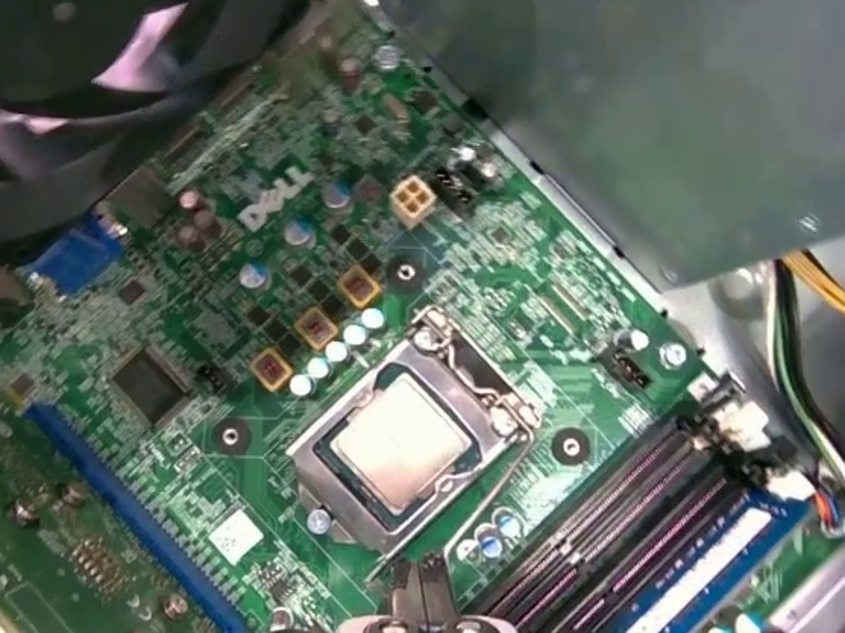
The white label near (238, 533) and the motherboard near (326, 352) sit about six centimetres from each other.
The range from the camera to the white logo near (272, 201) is nineteen centimetres.
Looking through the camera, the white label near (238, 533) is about nineteen centimetres away.
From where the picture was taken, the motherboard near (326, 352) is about eighteen centimetres away.
